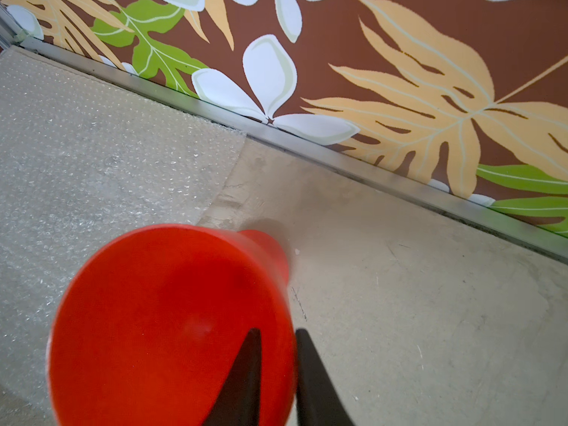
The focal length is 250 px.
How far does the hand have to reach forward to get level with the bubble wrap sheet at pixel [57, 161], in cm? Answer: Approximately 23.4 centimeters
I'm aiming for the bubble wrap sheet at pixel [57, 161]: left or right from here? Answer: Left
